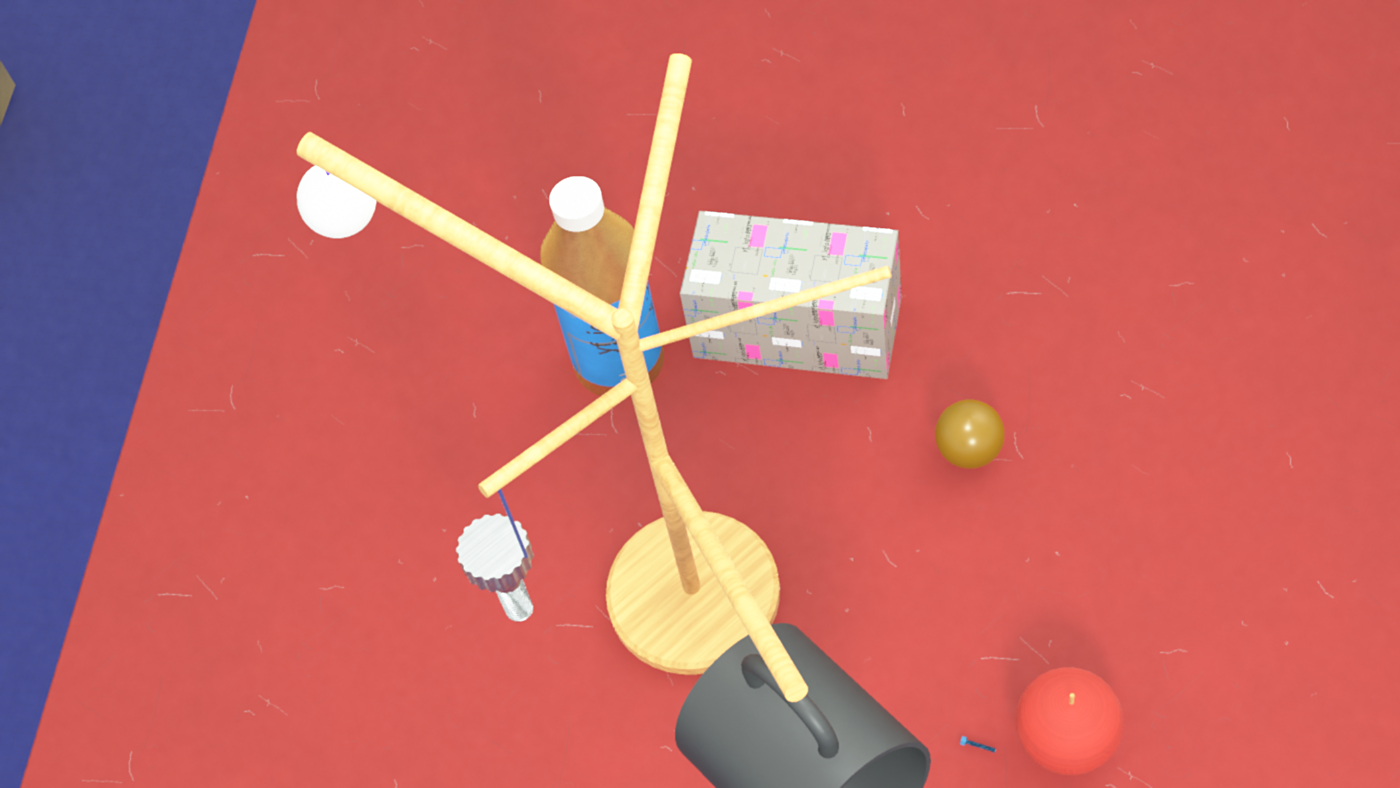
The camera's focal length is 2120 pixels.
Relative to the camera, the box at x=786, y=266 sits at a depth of 1.32 m.
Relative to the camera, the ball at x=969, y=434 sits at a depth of 1.29 m.
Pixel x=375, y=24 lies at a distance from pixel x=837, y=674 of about 0.71 m.
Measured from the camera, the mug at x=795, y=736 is 1.04 m away.
